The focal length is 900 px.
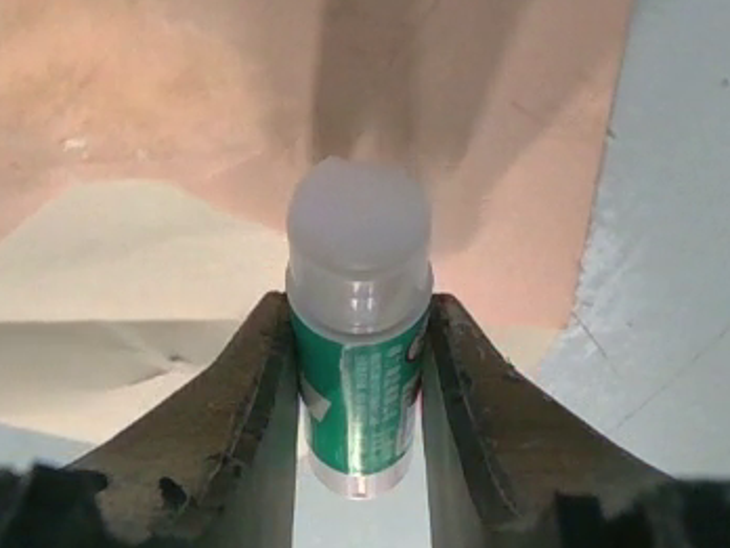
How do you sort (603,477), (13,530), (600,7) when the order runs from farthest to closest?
(600,7) → (603,477) → (13,530)

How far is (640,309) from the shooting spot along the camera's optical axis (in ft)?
0.621

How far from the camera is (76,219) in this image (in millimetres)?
167

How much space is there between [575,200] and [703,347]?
66mm

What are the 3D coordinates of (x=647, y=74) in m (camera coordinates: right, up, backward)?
(0.042, 0.030, -0.131)

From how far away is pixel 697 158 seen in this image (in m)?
0.147

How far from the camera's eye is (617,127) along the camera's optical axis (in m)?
0.142

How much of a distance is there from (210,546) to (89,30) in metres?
0.088

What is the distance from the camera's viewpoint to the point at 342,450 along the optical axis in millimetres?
148

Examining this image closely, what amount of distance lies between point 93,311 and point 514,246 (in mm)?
92

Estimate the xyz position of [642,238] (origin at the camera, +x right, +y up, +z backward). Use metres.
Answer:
(0.052, 0.007, -0.167)

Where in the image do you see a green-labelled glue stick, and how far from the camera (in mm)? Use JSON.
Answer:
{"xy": [357, 294], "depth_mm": 110}

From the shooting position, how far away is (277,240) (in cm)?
17.1

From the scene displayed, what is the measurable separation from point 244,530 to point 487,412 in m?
0.028

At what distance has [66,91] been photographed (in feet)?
0.455

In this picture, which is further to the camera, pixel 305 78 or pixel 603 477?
pixel 305 78

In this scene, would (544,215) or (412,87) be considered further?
(544,215)

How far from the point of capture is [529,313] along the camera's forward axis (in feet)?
0.628
